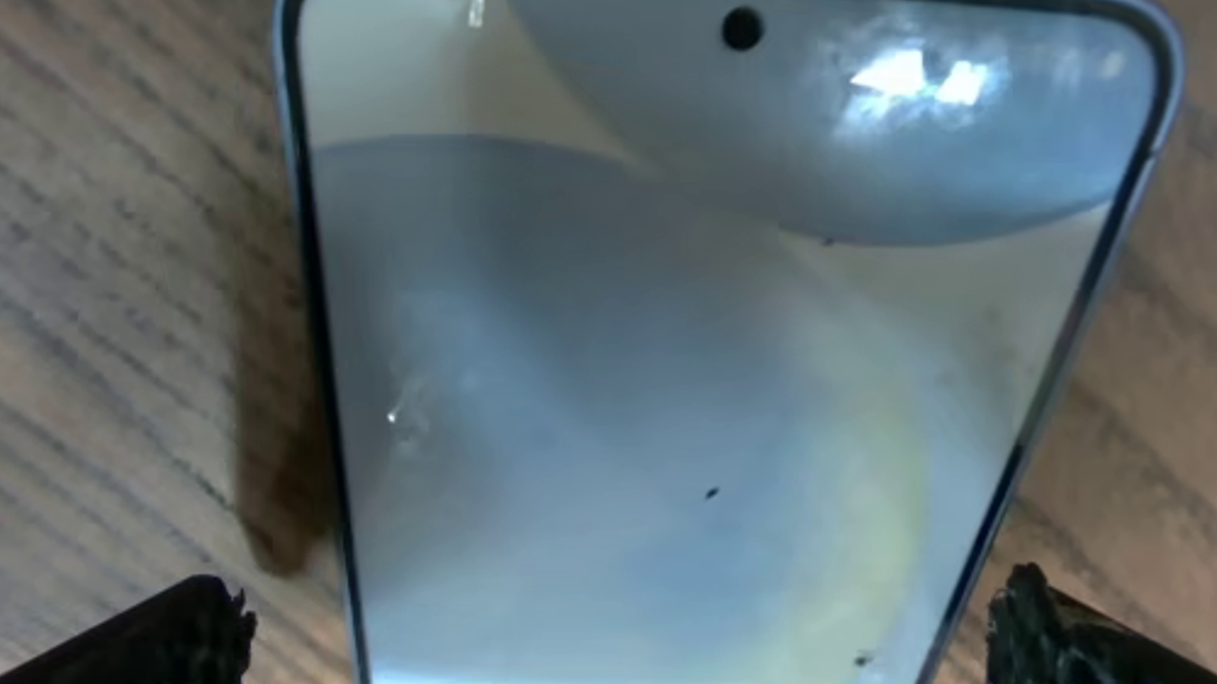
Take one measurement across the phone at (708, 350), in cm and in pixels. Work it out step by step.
Physical size ≈ 8.6 cm
Edges: (317, 350), (1072, 350)
Size in the image = 1072 - 317 = 755 px
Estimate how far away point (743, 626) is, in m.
0.108
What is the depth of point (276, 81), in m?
0.075
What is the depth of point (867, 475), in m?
0.097
